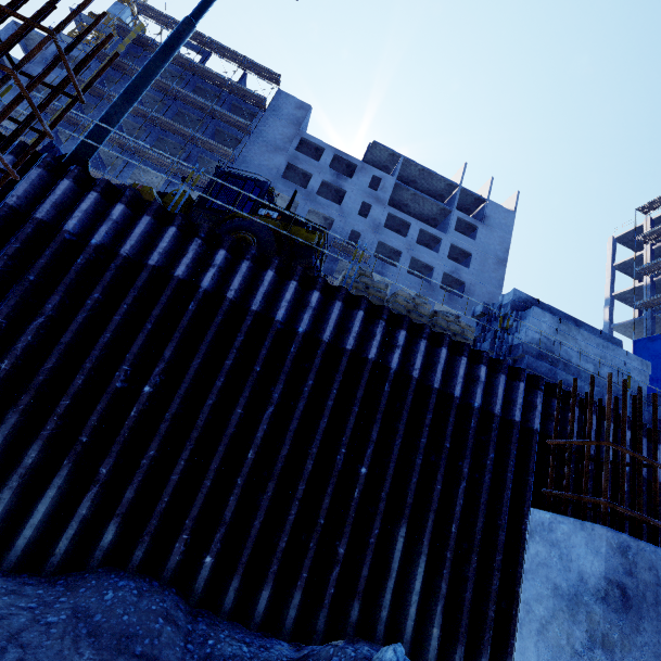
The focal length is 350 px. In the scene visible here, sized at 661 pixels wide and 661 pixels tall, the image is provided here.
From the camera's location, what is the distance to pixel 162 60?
8504 mm

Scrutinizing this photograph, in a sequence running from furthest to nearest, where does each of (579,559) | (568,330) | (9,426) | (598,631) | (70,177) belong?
(568,330)
(70,177)
(9,426)
(579,559)
(598,631)

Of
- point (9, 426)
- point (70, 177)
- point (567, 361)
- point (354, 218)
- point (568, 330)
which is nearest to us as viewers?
point (9, 426)

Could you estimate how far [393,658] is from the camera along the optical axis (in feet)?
15.2

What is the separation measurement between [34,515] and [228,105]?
137 ft

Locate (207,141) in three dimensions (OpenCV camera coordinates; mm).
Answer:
(-11729, -18125, 33090)

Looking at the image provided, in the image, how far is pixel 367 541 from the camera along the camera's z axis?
19.8 feet

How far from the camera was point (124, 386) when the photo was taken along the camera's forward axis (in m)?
5.73

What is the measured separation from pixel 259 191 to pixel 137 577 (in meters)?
10.1

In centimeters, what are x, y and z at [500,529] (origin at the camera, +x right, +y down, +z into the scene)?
(328, 381, 671)

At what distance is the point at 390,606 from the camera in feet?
19.3

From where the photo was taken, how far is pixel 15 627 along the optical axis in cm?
372

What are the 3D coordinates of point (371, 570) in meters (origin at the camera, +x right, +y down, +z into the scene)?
(0.71, 4.11, 5.99)

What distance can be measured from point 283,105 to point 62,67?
75.4 feet

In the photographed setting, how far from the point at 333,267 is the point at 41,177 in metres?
29.1

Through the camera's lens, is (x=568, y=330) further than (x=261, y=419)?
Yes

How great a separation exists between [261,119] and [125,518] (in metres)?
41.2

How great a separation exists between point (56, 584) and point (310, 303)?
18.3 ft

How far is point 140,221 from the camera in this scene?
21.2 ft

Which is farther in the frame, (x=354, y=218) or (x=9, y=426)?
(x=354, y=218)

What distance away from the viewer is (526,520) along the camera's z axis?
690 centimetres

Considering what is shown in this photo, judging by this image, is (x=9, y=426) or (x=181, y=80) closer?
(x=9, y=426)

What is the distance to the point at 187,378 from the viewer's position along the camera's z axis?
595 cm
